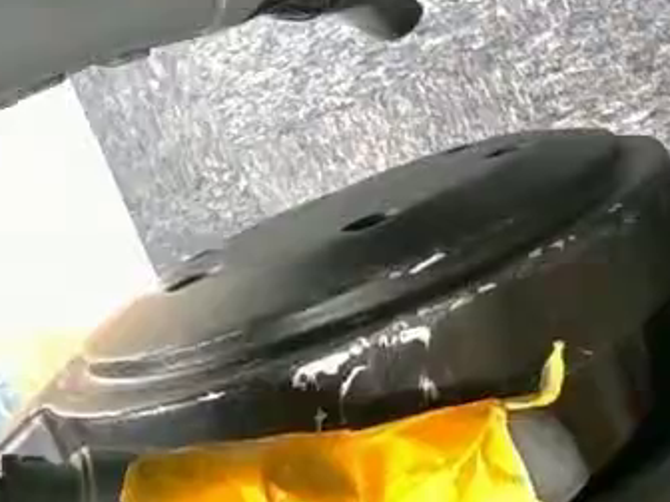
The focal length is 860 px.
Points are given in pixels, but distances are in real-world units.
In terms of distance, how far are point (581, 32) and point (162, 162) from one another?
0.490 m

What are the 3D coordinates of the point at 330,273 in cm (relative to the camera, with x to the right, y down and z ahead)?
(0.0, 0.2, 9.6)

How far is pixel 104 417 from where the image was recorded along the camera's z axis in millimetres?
99

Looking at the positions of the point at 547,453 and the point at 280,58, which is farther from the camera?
the point at 280,58

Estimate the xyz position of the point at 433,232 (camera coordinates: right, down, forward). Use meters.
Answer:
(0.011, -0.002, 0.096)

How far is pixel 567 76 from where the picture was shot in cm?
48.9

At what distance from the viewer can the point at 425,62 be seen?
1.855 feet

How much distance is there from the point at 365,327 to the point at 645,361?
34mm

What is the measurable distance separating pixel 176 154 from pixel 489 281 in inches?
30.18

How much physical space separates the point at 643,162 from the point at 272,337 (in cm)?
5.0

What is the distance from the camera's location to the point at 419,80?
0.576m

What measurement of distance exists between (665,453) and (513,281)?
0.092ft

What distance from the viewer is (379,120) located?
619 mm

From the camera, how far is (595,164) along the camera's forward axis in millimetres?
103

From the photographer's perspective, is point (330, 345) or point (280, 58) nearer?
point (330, 345)

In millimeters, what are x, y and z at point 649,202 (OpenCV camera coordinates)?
(37, -6, 96)

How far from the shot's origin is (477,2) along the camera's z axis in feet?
1.693

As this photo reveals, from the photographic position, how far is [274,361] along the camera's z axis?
8.9 cm

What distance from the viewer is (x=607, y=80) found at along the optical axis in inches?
18.52

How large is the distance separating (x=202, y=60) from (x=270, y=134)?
9.3 cm
